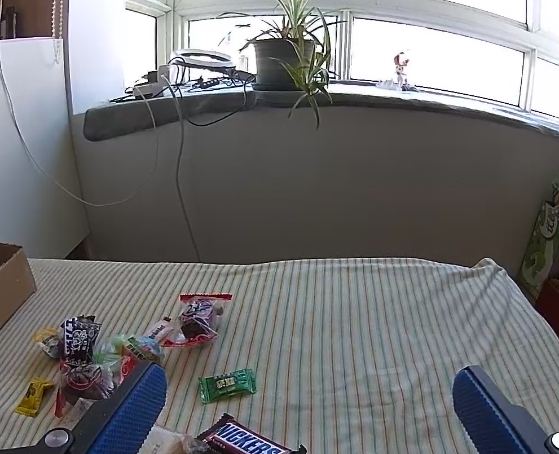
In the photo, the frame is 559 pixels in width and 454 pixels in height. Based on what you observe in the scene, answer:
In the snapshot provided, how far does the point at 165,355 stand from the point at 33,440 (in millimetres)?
153

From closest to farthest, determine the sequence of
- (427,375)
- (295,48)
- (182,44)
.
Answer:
(427,375) → (295,48) → (182,44)

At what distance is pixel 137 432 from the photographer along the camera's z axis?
79 millimetres

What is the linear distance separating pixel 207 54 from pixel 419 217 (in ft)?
3.384

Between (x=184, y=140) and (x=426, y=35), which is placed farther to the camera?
(x=426, y=35)

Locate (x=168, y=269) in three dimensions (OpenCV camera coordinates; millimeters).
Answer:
(-142, 52, 428)

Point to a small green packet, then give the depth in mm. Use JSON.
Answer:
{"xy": [227, 385], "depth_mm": 259}

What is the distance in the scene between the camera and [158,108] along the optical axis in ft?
2.279

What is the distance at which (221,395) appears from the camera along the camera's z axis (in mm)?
252

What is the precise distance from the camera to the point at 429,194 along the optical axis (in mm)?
733

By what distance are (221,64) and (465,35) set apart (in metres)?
1.053

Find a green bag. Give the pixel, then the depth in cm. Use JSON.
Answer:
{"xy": [553, 238], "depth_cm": 66.0}

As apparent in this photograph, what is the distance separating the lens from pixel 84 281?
0.402 metres

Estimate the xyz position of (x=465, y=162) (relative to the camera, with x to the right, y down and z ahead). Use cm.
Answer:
(41.4, -15.6, 69.7)

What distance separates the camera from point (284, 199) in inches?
29.65

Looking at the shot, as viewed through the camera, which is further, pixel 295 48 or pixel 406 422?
pixel 295 48

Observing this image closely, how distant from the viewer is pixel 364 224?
76.7cm

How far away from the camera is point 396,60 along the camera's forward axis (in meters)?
1.236

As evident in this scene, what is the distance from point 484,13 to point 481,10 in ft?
0.066

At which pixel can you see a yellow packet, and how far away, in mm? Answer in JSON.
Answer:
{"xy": [32, 396], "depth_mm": 224}

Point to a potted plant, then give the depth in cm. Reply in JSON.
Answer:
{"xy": [288, 52], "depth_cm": 66.1}
